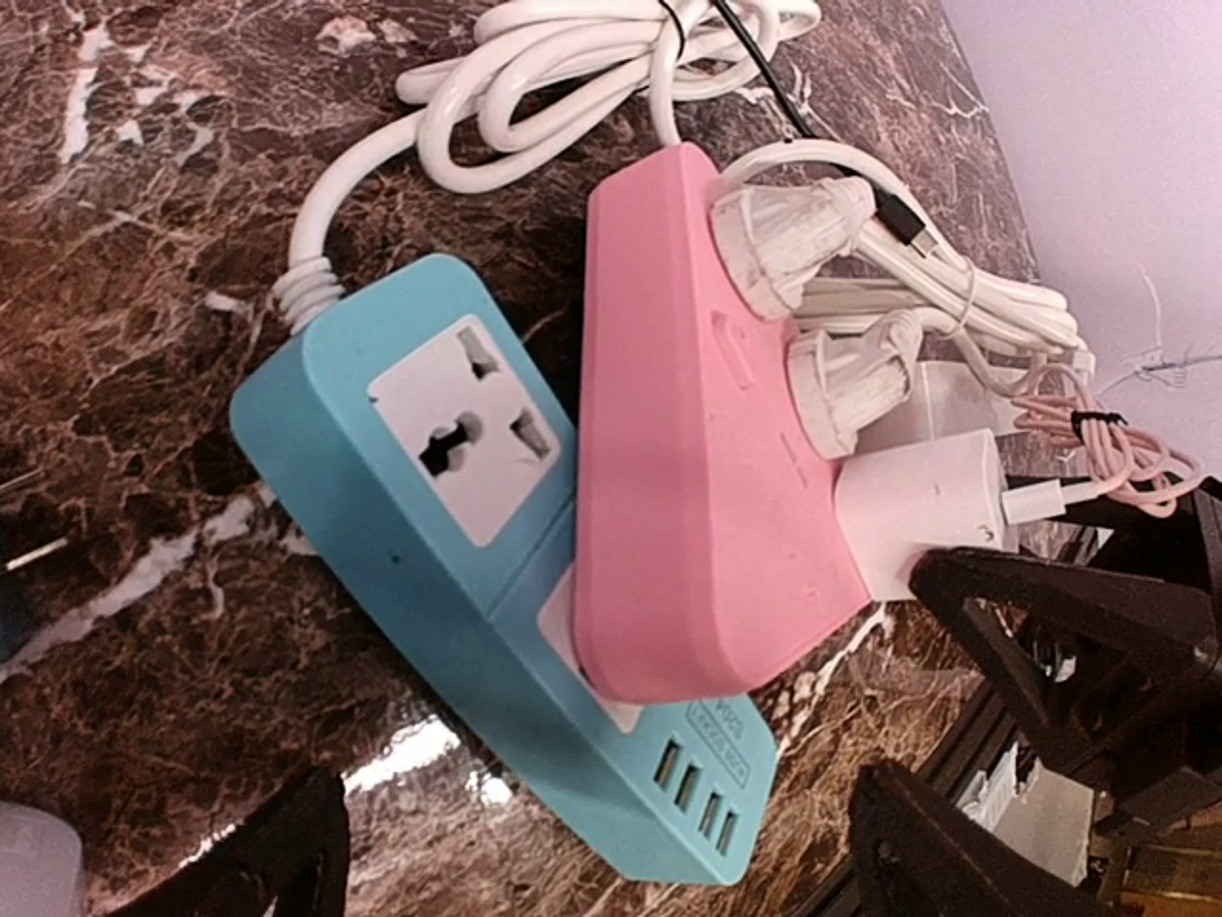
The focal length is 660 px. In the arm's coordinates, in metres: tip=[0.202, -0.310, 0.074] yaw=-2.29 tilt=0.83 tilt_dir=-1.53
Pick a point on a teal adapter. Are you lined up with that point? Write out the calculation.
Teal adapter: pixel (405, 428)
Where the gripper would land, going straight down: (494, 750)
Gap right in the picture ~ -0.023 m
Gap up in the picture ~ 0.061 m
Picture right, in the arm's axes = (cos(yaw), sin(yaw)) = (cos(-2.29), sin(-2.29)) = (-0.659, -0.752)
Picture up, in the arm's axes = (-sin(yaw), cos(yaw)) = (0.752, -0.659)
Move = gap right * picture right + gap up * picture up = -0.023 * (-0.659, -0.752) + 0.061 * (0.752, -0.659) = (0.061, -0.023) m
Goal = tip + move = (0.202, -0.310) + (0.061, -0.023) = (0.263, -0.333) m
Length of the move = sqrt(0.061**2 + (-0.023)**2) = 0.065 m
Lined up (within 0.02 m)? 0.065 >= 0.02, so no
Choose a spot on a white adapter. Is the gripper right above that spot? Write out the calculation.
White adapter: pixel (913, 497)
Where the gripper would land, going straight down: (494, 750)
Gap right in the picture ~ 0.093 m
Gap up in the picture ~ 0.050 m
Picture right, in the arm's axes = (cos(yaw), sin(yaw)) = (cos(-2.29), sin(-2.29)) = (-0.659, -0.752)
Picture up, in the arm's axes = (-sin(yaw), cos(yaw)) = (0.752, -0.659)
Move = gap right * picture right + gap up * picture up = 0.093 * (-0.659, -0.752) + 0.050 * (0.752, -0.659) = (-0.024, -0.103) m
Goal = tip + move = (0.202, -0.310) + (-0.024, -0.103) = (0.178, -0.413) m
Length of the move = sqrt((-0.024)**2 + (-0.103)**2) = 0.106 m
Lined up (within 0.02 m)? 0.106 >= 0.02, so no
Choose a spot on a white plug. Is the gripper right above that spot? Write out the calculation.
White plug: pixel (846, 381)
Where the gripper would land, going straight down: (494, 750)
Gap right in the picture ~ 0.080 m
Gap up in the picture ~ 0.079 m
Picture right, in the arm's axes = (cos(yaw), sin(yaw)) = (cos(-2.29), sin(-2.29)) = (-0.659, -0.752)
Picture up, in the arm's axes = (-sin(yaw), cos(yaw)) = (0.752, -0.659)
Move = gap right * picture right + gap up * picture up = 0.080 * (-0.659, -0.752) + 0.079 * (0.752, -0.659) = (0.007, -0.112) m
Goal = tip + move = (0.202, -0.310) + (0.007, -0.112) = (0.209, -0.422) m
Length of the move = sqrt(0.007**2 + (-0.112)**2) = 0.112 m
Lined up (within 0.02 m)? 0.112 >= 0.02, so no
